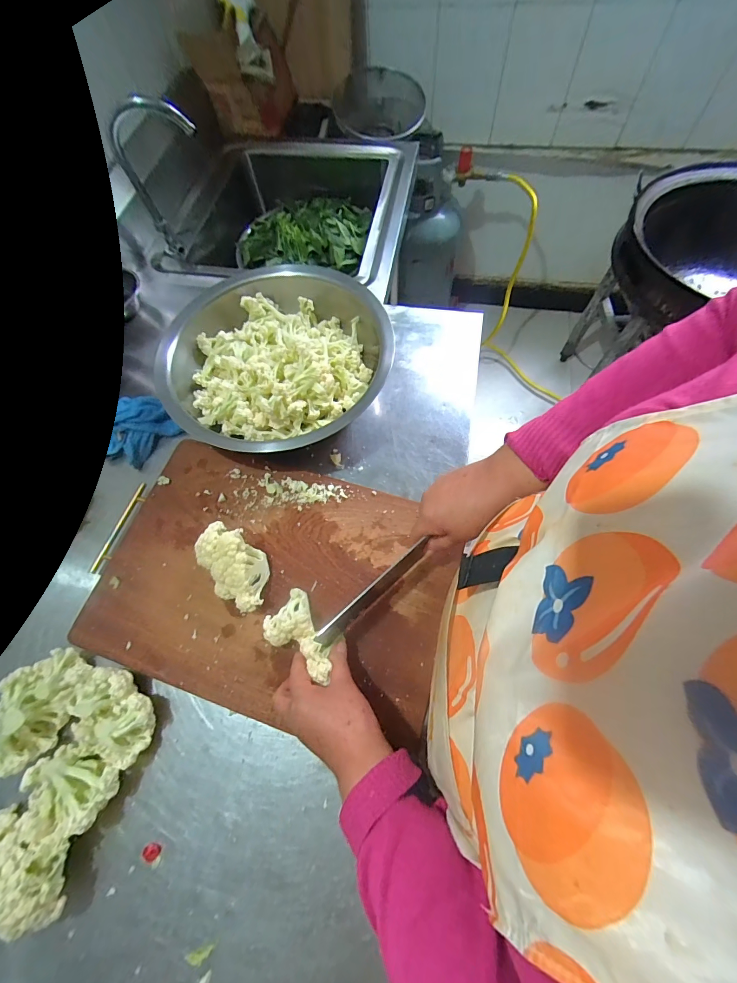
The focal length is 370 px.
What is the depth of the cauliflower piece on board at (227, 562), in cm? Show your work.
Edge pixels: (198, 537), (263, 601)
True size ≈ 11.8 cm
Size in the image = √((263 - 198)² + (601 - 537)²) = 91 px
Depth = focal length × true size / size in the image = 370 × 11.8 / 91 = 48.0 cm
